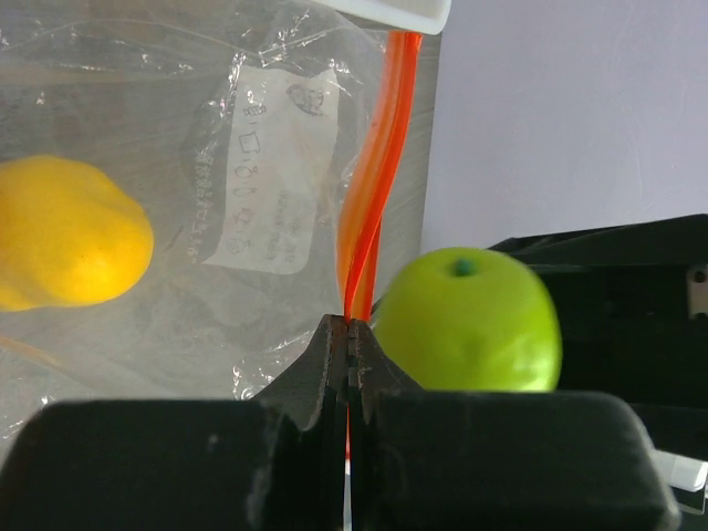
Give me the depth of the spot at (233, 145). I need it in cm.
37.2
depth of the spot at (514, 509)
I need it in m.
0.029
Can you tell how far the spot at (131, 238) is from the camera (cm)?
27.4
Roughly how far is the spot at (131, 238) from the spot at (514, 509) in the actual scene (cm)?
29.1
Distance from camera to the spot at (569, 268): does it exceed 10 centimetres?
Yep
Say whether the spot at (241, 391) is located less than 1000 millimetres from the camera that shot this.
Yep
